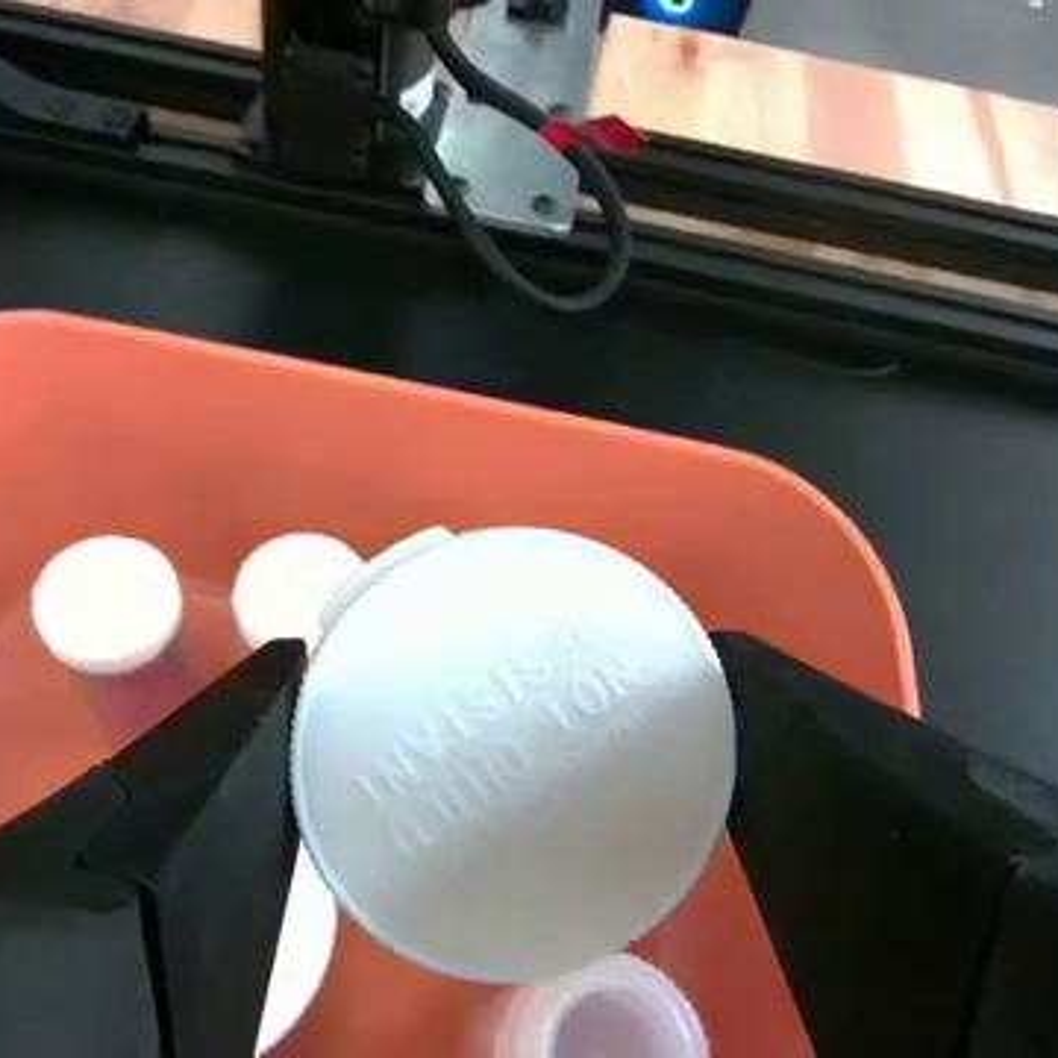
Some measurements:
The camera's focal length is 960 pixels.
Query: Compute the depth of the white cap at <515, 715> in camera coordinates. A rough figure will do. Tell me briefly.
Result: Depth: 0.09 metres.
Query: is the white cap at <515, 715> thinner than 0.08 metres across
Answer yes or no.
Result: yes
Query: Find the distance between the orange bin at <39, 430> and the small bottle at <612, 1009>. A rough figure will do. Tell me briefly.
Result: Somewhere around 0.15 metres.
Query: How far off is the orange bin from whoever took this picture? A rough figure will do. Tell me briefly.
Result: Roughly 0.20 metres from the viewpoint.
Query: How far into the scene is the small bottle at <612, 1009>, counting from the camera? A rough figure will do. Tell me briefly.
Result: About 0.15 metres from the camera.
